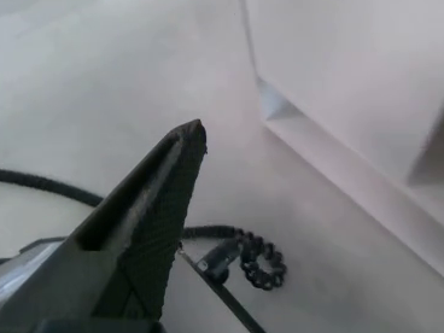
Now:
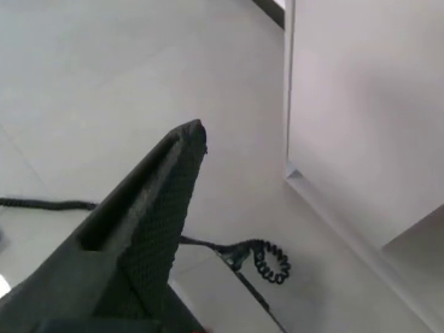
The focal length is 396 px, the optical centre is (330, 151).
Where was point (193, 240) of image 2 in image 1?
hidden
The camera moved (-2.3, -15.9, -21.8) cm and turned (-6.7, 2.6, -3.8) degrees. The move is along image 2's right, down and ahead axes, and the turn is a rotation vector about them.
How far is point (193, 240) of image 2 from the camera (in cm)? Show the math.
In image 1: hidden, so can't triangulate
Estimated depth: about 72.7 cm
